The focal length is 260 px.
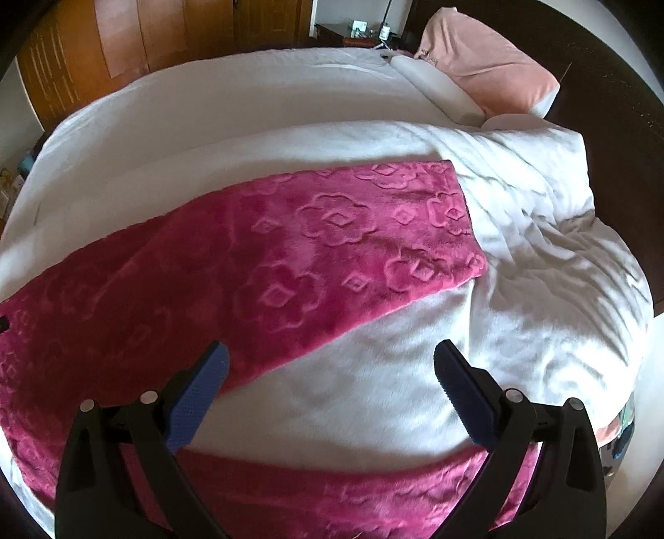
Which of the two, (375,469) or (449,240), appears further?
(449,240)

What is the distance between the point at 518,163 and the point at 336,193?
0.44 meters

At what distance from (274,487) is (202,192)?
341mm

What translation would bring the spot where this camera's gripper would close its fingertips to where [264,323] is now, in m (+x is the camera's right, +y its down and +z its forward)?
(-0.066, 0.014, 0.111)

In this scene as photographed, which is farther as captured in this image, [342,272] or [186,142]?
[186,142]

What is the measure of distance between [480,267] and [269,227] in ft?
0.89

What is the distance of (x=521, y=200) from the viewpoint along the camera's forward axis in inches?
15.59

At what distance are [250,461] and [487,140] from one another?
2.175ft

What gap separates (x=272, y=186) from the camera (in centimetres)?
28.4

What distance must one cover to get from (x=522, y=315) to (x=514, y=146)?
0.42 m

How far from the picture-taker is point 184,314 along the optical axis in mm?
224

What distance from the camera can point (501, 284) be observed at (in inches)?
12.04

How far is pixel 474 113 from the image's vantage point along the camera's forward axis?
0.69 metres

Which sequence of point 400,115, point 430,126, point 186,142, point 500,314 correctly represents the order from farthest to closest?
point 400,115 > point 186,142 > point 430,126 > point 500,314

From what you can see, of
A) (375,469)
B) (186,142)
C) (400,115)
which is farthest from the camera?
(400,115)

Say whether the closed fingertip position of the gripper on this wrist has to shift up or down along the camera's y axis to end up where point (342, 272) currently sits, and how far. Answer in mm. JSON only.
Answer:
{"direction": "up", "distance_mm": 36}

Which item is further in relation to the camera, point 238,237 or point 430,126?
point 430,126

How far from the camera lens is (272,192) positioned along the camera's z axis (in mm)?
283

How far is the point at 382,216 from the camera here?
302 mm

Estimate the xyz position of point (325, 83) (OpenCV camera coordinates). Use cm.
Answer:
(-1.7, -66.9, 73.4)

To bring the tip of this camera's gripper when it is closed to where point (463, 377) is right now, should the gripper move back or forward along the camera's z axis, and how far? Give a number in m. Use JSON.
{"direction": "back", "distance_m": 0.045}

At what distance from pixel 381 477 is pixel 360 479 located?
23 mm

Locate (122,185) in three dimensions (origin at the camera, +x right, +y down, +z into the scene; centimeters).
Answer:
(-30.6, -12.5, 26.9)

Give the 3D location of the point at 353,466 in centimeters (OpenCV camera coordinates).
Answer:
(2.4, 20.0, 20.7)

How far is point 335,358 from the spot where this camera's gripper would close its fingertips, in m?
0.14

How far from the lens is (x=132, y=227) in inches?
9.45

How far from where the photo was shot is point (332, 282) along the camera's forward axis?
0.27 m
